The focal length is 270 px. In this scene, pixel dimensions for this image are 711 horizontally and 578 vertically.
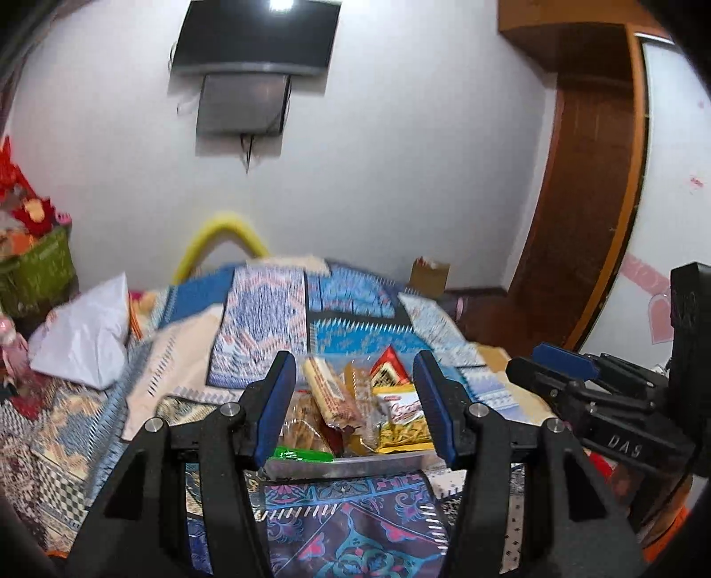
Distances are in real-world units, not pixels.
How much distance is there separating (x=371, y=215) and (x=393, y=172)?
264 millimetres

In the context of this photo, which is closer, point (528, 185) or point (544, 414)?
point (544, 414)

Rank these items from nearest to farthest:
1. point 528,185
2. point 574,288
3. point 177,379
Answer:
point 177,379
point 574,288
point 528,185

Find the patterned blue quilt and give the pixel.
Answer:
(342, 525)

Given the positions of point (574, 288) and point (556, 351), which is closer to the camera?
point (556, 351)

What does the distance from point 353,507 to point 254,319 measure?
35.7 cm

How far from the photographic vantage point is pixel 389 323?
1.853 feet

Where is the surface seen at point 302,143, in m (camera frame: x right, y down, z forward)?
(-0.249, -0.672, 1.140)

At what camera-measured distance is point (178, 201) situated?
41.47 inches

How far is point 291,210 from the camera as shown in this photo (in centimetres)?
128.7

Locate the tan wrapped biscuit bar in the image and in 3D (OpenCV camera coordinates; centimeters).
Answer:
(331, 400), at (-2.4, 11.0, 25.0)

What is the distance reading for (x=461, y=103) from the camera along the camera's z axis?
1.25 meters

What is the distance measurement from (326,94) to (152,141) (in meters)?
0.85

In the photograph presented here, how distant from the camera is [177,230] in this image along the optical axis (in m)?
1.11

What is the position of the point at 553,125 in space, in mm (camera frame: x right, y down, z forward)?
(1508, -1238, 1405)

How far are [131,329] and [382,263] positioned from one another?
4.401 ft

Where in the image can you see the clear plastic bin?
[347,465]

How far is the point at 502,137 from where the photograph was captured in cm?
144.1

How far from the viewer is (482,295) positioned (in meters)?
2.09

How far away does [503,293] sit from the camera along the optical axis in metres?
2.13
